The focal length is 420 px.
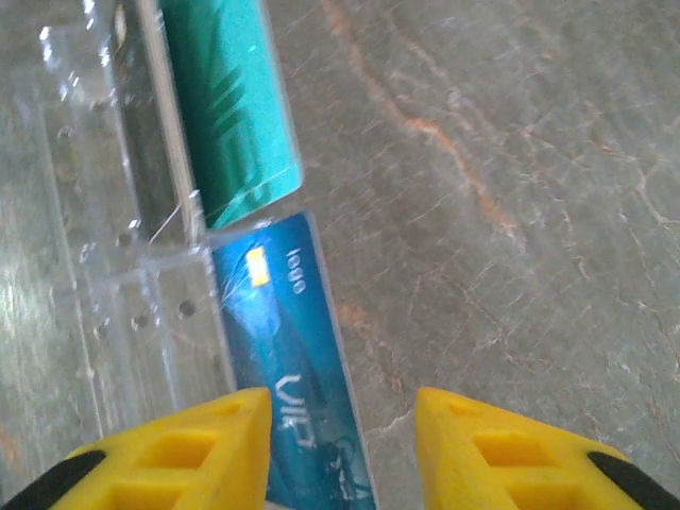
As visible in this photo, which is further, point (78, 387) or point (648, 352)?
point (648, 352)

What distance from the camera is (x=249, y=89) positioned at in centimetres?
11.8

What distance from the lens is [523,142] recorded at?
0.245 m

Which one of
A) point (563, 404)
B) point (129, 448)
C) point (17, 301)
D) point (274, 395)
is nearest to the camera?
point (129, 448)

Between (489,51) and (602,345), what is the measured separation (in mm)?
186

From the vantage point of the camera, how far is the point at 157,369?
20.1cm

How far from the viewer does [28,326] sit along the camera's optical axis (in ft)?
0.640

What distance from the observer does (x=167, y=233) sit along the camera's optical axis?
0.448 feet

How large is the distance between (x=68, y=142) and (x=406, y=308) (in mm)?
192

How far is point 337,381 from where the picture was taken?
10.7 centimetres

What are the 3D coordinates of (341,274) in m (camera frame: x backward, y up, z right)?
(-0.220, -0.012, -0.001)

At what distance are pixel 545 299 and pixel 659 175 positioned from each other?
0.369ft

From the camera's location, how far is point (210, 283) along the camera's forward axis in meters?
0.144

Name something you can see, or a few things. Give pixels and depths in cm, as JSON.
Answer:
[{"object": "bright blue credit card", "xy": [286, 367], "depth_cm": 12.1}, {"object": "teal card", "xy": [228, 117], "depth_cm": 12.6}]

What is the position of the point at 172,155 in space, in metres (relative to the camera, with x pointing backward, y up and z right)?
(-0.117, 0.027, -0.049)

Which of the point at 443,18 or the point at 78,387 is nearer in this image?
the point at 78,387

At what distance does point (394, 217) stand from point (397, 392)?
93 millimetres

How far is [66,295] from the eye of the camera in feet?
0.653
